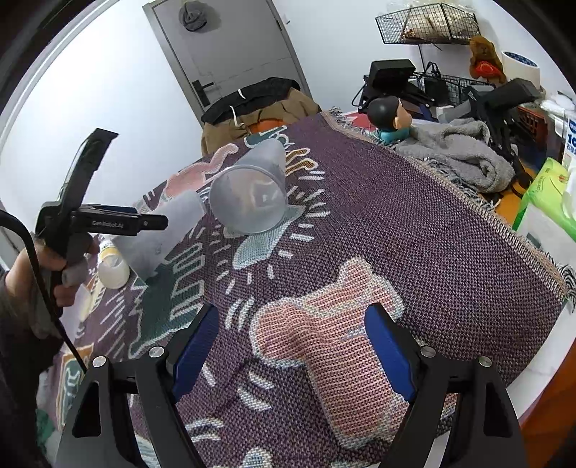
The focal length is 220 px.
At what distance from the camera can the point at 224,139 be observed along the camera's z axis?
94.9 centimetres

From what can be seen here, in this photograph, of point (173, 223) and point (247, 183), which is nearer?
point (247, 183)

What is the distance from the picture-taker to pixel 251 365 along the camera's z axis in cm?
15.0

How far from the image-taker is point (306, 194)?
286mm

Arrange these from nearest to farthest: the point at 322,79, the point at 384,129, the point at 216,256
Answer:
the point at 216,256 → the point at 384,129 → the point at 322,79

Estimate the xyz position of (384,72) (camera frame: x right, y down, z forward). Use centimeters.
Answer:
(17.5, -32.9, 29.2)

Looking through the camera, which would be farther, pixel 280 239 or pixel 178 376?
pixel 280 239

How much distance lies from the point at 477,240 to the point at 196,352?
0.215m

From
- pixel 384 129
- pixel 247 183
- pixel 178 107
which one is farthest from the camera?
pixel 178 107

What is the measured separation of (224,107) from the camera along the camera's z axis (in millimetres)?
891

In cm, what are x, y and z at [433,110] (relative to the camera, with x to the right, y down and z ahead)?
(30.5, -29.5, 33.5)

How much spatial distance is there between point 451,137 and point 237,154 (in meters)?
0.444

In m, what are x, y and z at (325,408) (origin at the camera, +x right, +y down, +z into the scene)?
(0.021, 0.102, 0.112)

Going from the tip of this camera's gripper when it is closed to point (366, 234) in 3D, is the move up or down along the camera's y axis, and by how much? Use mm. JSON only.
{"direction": "up", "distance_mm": 48}

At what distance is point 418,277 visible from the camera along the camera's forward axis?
0.153 metres

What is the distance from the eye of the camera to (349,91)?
0.972 m

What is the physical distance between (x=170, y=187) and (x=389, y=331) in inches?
22.19

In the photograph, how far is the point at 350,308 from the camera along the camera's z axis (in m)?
0.156

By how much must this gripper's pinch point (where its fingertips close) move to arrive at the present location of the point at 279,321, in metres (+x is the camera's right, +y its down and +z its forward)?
(-0.011, 0.020, 0.036)

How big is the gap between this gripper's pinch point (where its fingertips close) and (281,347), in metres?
0.041

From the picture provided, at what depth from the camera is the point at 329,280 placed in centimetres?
17.9

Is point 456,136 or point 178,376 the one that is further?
point 456,136

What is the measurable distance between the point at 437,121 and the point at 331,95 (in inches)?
44.67

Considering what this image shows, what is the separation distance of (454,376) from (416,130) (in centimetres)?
34.5

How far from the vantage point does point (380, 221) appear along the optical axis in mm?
197

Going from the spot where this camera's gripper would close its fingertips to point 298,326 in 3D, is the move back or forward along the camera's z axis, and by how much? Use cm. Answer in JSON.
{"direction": "forward", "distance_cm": 2.6}

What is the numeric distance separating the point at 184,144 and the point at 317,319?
1.801 meters
